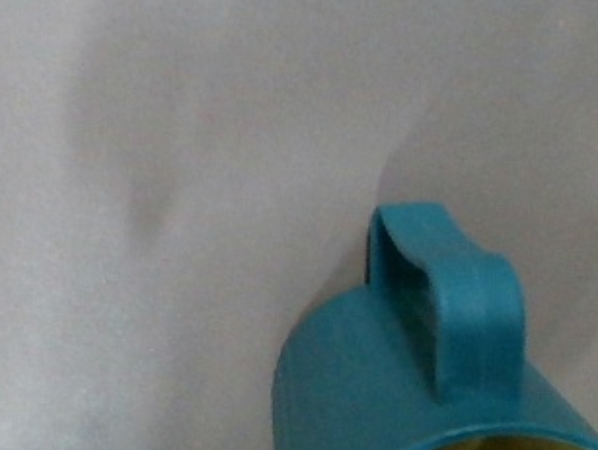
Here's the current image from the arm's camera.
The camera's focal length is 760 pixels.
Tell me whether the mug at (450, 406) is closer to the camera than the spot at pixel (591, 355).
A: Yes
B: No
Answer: A
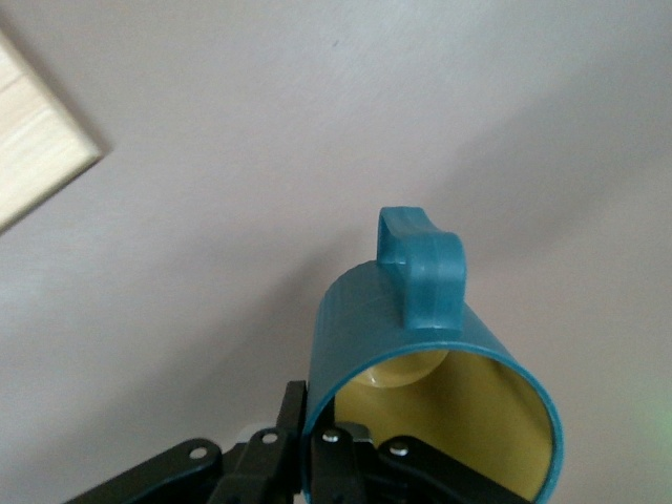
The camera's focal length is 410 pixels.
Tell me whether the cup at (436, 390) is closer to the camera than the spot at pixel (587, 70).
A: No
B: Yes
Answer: B
